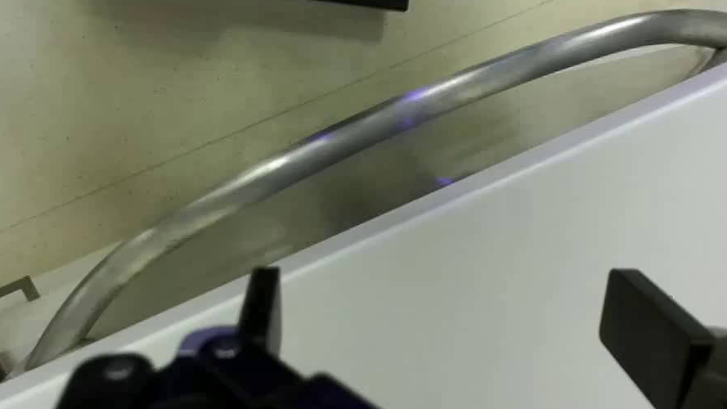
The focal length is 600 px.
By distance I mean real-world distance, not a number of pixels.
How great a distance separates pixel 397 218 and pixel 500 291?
7.3 centimetres

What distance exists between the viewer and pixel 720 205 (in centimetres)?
36.5

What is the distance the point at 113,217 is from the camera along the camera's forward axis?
126.4cm

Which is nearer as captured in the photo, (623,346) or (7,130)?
(623,346)

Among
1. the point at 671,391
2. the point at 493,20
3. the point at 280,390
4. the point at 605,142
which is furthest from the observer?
the point at 493,20

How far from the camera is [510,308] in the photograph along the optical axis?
34.4cm

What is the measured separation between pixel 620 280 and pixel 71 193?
128.0 cm

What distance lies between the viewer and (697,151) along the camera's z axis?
0.357 m

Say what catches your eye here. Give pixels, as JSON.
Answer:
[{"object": "metal rail", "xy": [374, 137]}]

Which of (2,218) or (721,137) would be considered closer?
(721,137)

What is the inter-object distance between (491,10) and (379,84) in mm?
301

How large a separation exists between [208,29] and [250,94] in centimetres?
15.6

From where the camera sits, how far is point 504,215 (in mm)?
337

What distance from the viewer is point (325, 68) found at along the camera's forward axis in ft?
4.333

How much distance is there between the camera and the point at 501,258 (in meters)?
0.339

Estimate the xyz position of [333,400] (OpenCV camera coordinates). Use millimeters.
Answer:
(-5, 30, 92)

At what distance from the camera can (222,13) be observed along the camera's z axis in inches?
49.44

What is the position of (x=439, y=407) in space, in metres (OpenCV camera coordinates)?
(0.043, 0.116, 0.342)
